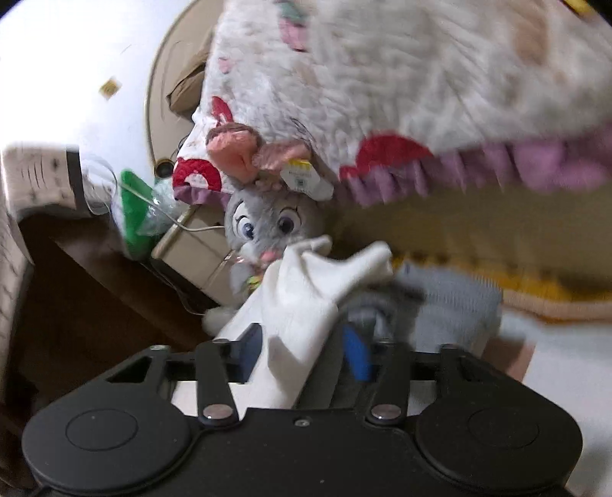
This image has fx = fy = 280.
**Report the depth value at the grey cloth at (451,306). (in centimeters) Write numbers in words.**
twenty-one centimetres

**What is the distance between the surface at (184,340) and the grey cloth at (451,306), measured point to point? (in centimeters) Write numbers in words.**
fifty-one centimetres

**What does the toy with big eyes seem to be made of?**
It seems to be made of soft, plush fabric.

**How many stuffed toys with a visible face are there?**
Just one.

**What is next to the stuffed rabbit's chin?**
A bunched-up white cloth is next to it.

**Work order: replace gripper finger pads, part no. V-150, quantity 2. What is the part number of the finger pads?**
V-150

